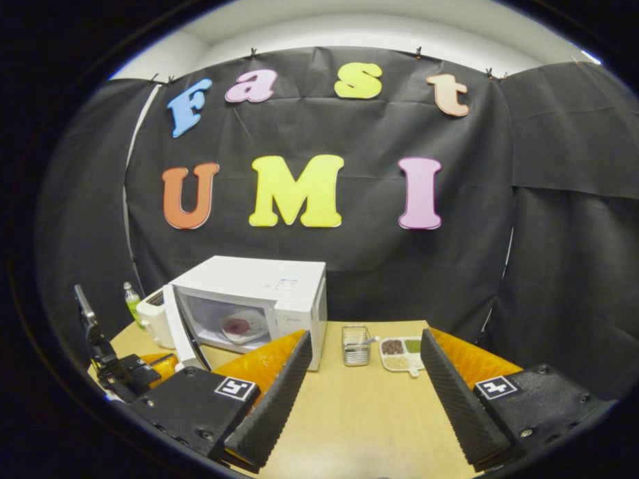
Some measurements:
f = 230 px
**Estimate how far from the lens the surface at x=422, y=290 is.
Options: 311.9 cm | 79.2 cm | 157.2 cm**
79.2 cm

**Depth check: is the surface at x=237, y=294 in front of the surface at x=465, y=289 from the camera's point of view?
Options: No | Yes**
Yes

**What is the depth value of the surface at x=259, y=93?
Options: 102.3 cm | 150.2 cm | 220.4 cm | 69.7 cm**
69.7 cm

